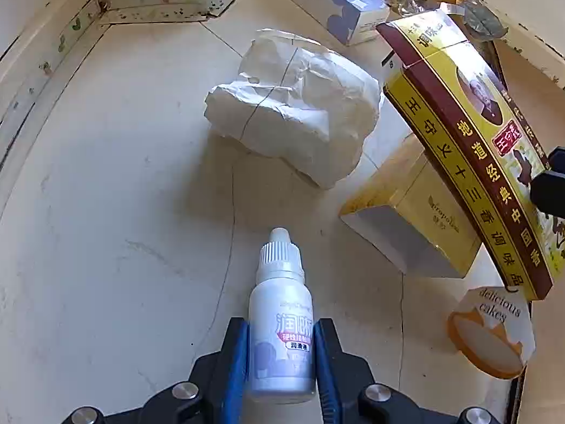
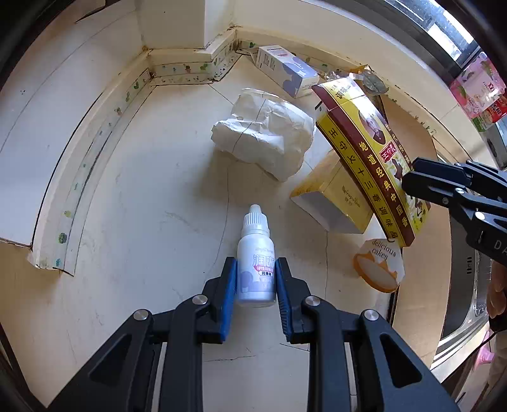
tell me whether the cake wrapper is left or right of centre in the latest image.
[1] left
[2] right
2
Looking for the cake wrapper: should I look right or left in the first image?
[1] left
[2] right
2
